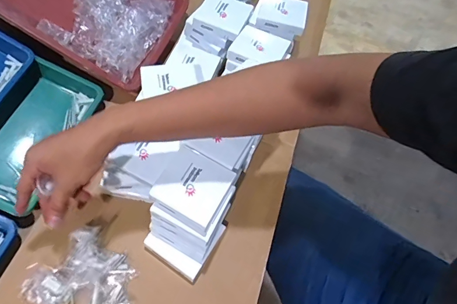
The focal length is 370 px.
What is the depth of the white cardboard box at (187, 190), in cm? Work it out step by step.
Edges: (212, 160), (175, 217)
Real span ≈ 8.9 cm
Apparent span = √((212 − 175)² + (217 − 160)²) = 68 px
Depth = focal length × real span ÷ apparent span = 370 × 8.9 ÷ 68 = 48.4 cm
